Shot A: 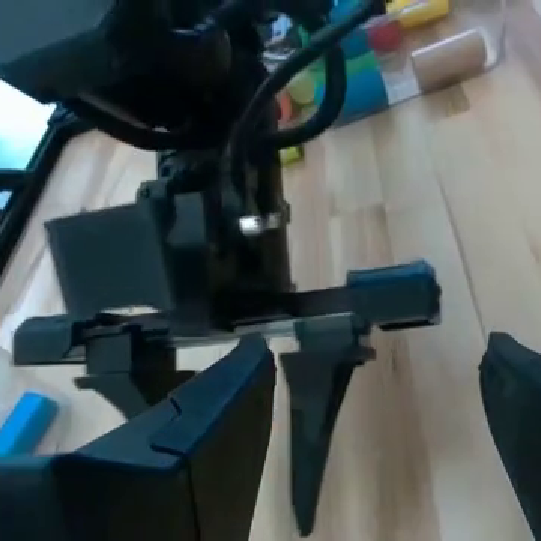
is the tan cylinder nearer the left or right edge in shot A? right
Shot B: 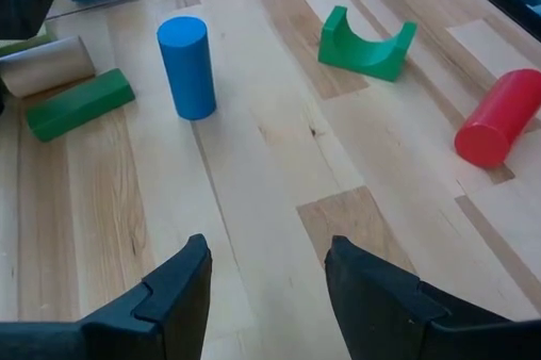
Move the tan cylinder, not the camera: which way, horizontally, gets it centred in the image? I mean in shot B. right
